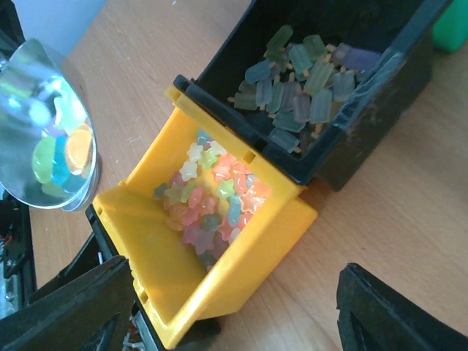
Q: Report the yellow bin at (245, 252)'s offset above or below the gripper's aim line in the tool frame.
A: 0.032 meters down
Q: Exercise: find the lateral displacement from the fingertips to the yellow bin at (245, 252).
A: 0.004 meters right
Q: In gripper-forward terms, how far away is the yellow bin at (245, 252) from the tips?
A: 0.048 meters
